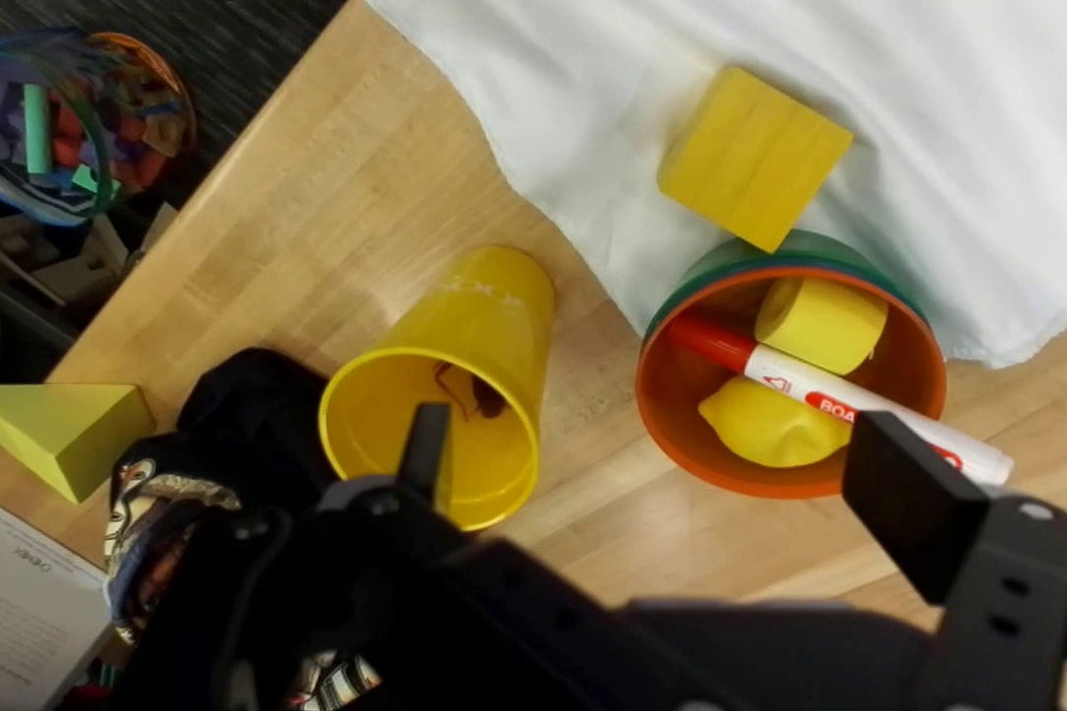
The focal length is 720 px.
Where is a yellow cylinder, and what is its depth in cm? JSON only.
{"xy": [821, 321], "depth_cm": 28.2}
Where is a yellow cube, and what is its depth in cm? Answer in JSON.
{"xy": [758, 157], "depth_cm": 26.4}
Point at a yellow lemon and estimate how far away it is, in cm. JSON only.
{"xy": [772, 424], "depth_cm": 31.1}
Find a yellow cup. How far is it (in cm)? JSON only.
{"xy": [491, 307], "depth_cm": 29.8}
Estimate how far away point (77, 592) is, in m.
0.561
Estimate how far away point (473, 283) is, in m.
0.313
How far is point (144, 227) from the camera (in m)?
1.437
